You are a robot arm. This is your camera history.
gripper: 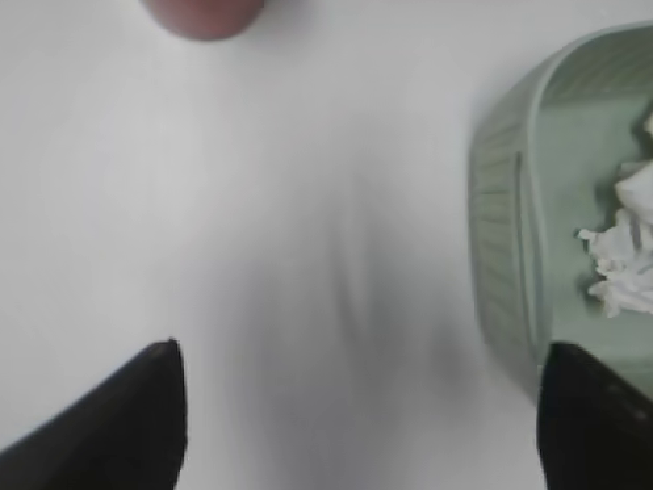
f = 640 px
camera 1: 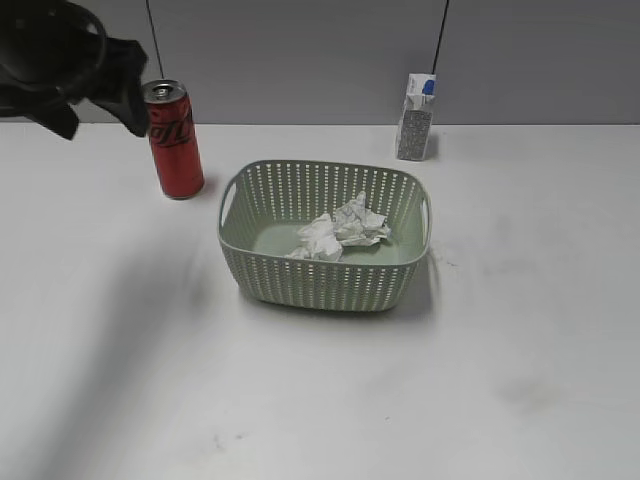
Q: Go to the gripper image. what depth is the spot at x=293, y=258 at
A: approx. 287 mm
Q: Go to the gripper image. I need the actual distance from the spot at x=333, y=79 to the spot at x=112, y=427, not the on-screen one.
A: approx. 220 mm
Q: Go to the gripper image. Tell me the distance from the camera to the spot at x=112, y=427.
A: approx. 90 mm
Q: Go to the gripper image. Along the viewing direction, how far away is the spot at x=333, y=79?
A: approx. 284 mm
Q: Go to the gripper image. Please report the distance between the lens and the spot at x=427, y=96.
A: approx. 290 mm
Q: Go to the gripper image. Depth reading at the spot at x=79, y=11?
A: approx. 269 mm
